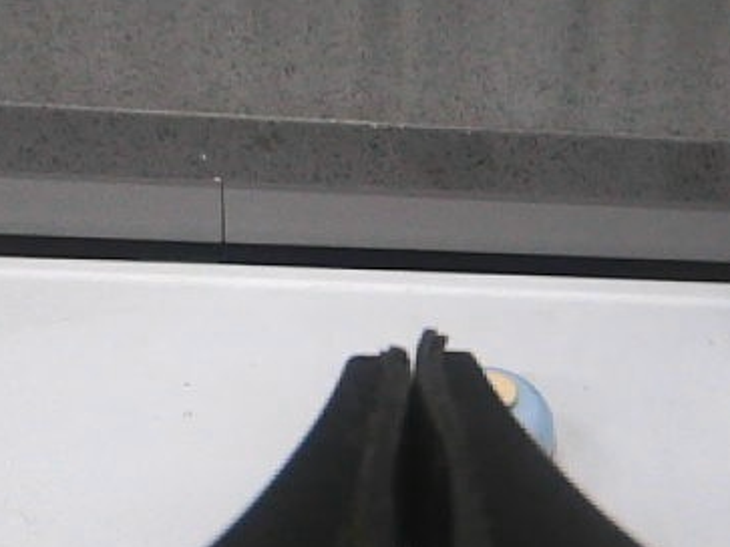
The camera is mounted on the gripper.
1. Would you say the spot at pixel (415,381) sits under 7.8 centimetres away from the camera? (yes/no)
No
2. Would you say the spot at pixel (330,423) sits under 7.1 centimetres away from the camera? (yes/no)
No
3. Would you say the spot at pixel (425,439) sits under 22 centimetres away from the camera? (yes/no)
Yes
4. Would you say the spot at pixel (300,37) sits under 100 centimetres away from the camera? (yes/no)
Yes
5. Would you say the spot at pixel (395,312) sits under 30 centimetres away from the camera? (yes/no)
No
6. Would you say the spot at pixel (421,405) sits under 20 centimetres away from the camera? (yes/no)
Yes
